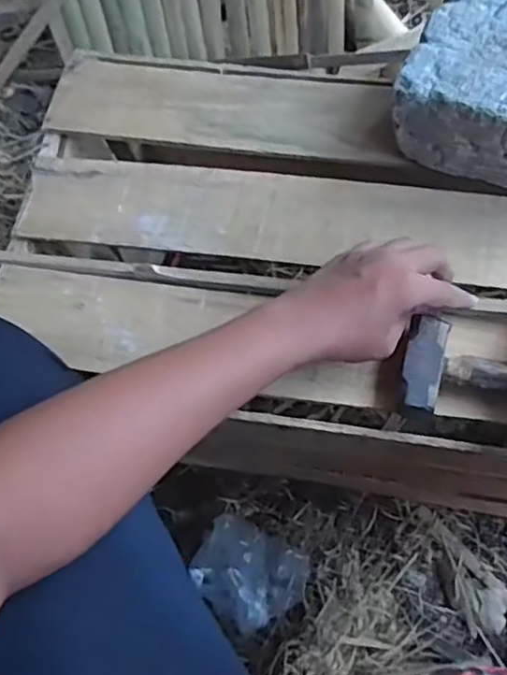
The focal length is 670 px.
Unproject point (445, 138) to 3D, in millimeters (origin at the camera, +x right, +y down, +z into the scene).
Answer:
(167, -171, 561)

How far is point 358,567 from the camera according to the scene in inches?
31.88

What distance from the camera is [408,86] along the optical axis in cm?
54.6

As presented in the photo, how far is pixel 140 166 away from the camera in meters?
0.66

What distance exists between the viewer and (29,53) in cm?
106.5

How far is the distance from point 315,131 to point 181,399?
0.35 metres

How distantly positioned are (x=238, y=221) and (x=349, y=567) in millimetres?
445

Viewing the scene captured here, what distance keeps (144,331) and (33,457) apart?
24.2 centimetres

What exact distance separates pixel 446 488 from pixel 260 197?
392mm

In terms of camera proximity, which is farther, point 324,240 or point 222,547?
point 222,547

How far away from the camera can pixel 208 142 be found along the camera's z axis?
0.66 metres

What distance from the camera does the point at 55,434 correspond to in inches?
15.35

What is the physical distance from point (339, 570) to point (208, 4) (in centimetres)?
80.1

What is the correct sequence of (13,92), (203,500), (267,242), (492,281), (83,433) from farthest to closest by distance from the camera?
(13,92) > (203,500) > (267,242) > (492,281) > (83,433)

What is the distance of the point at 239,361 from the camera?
447 mm

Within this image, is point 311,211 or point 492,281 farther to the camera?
point 311,211

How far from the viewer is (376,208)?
60.7 cm

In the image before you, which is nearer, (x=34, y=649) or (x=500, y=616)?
(x=34, y=649)

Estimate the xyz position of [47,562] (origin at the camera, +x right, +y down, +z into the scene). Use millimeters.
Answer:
(-114, 127, 397)

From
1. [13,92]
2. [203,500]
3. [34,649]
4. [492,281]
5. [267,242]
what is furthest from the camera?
[13,92]

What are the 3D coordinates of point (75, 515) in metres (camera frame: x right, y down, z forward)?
(-0.098, 0.100, 0.394)

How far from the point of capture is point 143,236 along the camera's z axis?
24.99 inches

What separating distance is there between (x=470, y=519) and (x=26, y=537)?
61.1 centimetres
